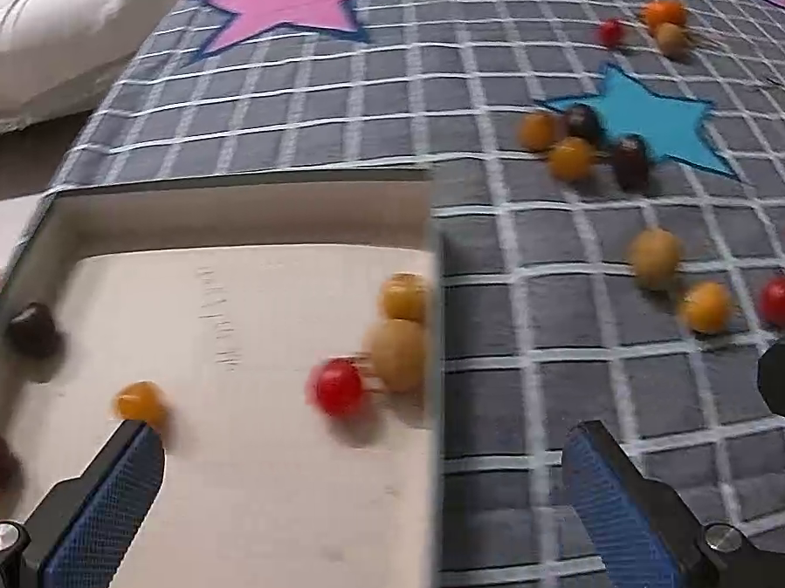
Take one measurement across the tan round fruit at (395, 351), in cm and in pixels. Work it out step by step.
True span ≈ 2.7 cm
Edge pixels: (395, 319), (395, 393)
Apparent span = 393 - 319 = 74 px
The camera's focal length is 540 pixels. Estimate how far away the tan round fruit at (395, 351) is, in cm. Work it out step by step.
Distance = focal length * true span / apparent span = 540 * 2.7 / 74 = 19.7 cm
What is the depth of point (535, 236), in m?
0.25
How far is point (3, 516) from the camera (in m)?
0.18
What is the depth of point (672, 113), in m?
0.30
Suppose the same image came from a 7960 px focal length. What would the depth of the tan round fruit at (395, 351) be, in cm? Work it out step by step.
Distance = focal length * true span / apparent span = 7960 * 2.7 / 74 = 290.4 cm
